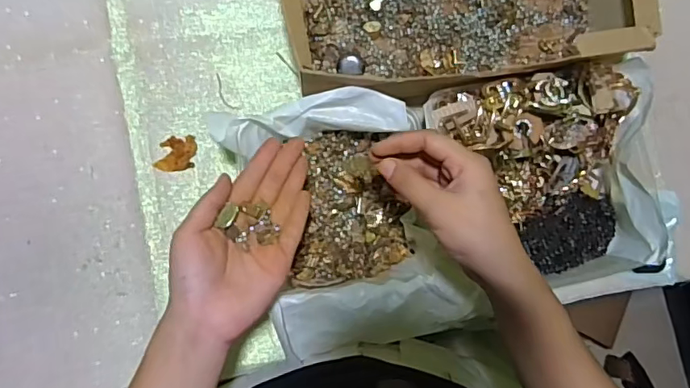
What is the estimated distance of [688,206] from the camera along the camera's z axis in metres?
0.543

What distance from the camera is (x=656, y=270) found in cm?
52.7

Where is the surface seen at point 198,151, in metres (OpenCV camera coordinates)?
(-0.139, -0.042, 0.524)

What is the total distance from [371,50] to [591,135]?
23.0 centimetres

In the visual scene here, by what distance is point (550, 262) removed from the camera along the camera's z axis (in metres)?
0.481

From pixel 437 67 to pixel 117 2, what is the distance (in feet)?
1.054

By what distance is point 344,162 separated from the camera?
0.482 m

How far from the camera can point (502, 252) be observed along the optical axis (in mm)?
334

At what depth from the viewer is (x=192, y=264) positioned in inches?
14.64

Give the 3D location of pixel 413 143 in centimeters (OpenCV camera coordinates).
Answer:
(4.8, -3.5, 36.1)

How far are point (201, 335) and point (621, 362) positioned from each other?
1142 mm

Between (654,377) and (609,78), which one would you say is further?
(654,377)

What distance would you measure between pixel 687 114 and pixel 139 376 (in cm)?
57.6

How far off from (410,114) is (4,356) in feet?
1.373

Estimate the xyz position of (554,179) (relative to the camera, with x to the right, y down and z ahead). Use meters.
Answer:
(0.203, -0.014, 0.496)

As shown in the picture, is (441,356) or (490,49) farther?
(490,49)

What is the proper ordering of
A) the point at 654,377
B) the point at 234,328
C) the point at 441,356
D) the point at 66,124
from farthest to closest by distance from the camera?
the point at 654,377 → the point at 66,124 → the point at 441,356 → the point at 234,328

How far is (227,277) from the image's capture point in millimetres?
388

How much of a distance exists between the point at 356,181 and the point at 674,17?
41.4 cm

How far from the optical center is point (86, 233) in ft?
1.692

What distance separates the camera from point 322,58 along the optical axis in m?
0.528

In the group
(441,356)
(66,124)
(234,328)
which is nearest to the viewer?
(234,328)

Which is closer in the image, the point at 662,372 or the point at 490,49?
the point at 490,49
